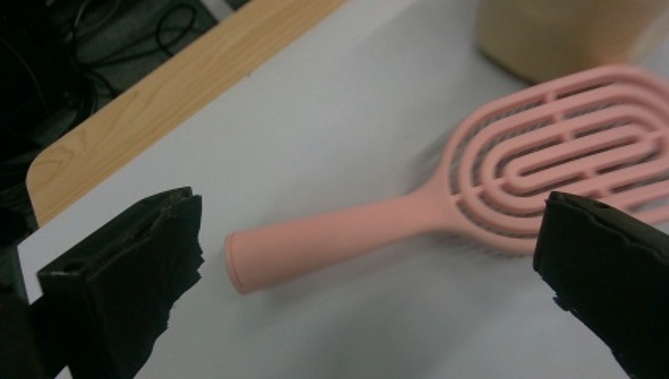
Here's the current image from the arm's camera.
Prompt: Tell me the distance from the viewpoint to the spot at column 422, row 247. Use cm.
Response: Around 17.7 cm.

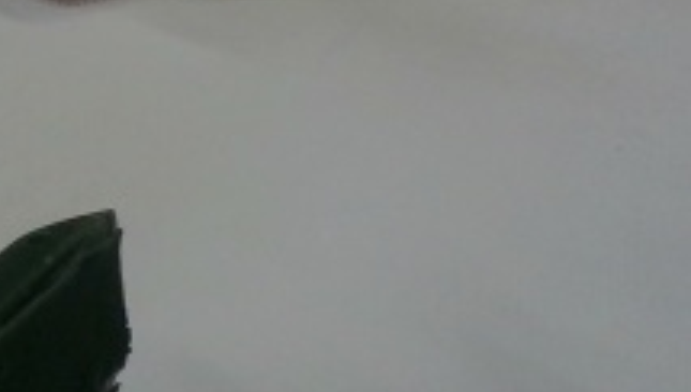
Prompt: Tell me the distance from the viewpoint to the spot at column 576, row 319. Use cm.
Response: Around 19.5 cm.

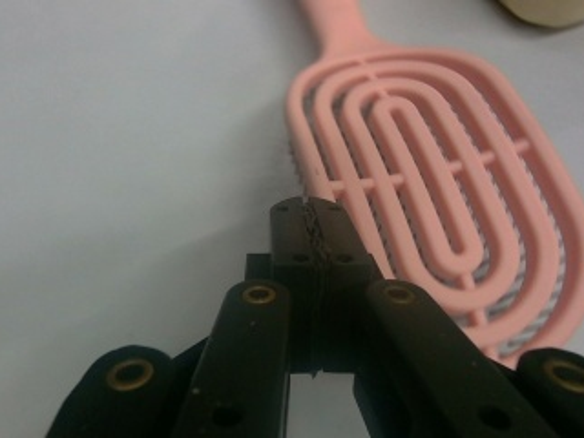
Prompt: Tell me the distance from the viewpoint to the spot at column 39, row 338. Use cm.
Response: Around 12.3 cm.

